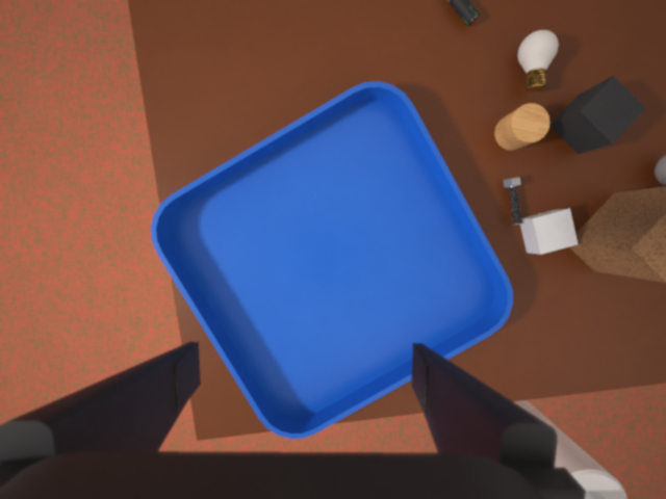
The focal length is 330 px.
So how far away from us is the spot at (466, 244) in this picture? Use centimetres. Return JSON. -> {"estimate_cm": 35.7}
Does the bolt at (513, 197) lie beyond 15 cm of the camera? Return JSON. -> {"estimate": true}
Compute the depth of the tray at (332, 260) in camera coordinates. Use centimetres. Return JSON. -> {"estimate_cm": 35.7}
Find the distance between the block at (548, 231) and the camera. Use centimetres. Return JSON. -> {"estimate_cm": 33.5}
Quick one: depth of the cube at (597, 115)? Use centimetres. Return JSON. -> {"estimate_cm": 30.8}
